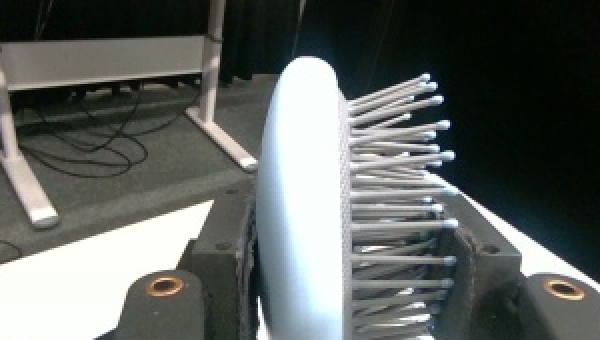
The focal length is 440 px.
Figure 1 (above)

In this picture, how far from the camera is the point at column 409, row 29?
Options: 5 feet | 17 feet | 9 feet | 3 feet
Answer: 5 feet
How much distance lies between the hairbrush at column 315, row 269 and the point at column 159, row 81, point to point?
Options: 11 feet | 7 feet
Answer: 7 feet
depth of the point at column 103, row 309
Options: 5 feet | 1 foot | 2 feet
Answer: 1 foot
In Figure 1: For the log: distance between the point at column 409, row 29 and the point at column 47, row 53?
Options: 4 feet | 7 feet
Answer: 4 feet
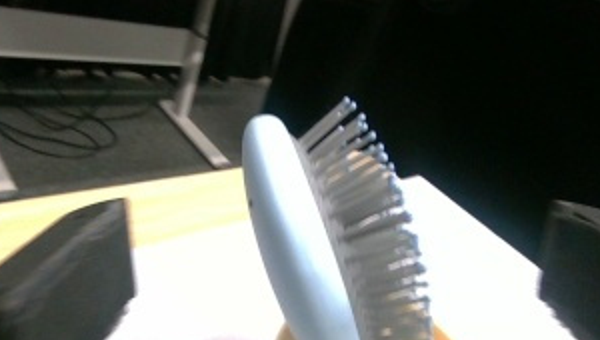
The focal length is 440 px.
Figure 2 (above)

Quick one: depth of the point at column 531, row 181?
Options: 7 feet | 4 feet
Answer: 4 feet
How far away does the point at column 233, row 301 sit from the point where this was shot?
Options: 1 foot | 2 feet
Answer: 1 foot
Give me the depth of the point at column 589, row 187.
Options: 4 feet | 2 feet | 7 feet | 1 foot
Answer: 4 feet
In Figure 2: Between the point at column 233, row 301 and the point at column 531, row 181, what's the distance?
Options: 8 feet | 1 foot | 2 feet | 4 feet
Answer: 4 feet
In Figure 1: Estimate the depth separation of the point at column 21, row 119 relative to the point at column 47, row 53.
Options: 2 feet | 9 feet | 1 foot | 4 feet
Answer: 1 foot
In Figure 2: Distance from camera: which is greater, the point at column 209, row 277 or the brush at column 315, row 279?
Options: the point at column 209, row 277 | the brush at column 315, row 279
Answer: the point at column 209, row 277
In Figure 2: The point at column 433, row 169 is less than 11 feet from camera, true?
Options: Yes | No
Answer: Yes
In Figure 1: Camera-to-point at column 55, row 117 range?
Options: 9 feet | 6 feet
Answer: 6 feet
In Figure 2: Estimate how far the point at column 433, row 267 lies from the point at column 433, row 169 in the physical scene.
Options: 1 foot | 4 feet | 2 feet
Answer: 4 feet
